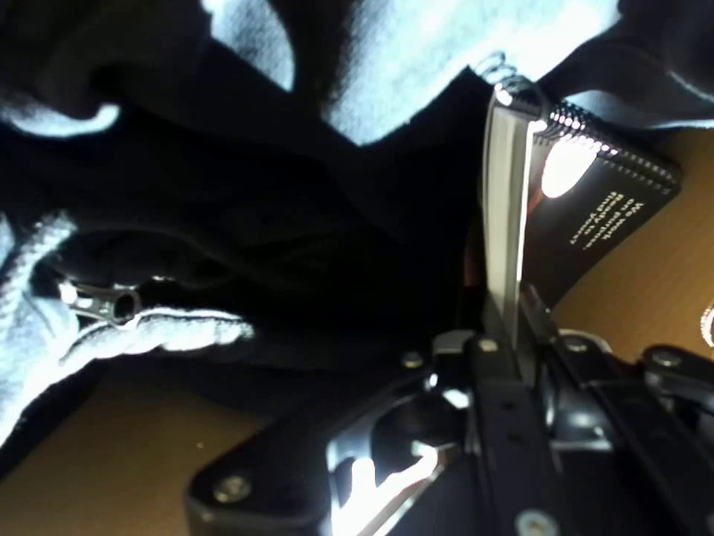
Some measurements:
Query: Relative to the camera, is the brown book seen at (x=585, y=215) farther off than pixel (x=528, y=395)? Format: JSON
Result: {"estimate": true}
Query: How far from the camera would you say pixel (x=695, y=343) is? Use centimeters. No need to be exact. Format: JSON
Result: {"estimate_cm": 26}
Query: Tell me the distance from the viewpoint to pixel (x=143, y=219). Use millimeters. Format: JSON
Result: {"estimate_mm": 168}
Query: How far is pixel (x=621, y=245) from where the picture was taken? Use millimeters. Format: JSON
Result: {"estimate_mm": 289}
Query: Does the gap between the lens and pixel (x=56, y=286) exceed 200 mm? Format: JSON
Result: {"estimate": false}
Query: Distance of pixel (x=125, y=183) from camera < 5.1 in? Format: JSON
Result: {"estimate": false}
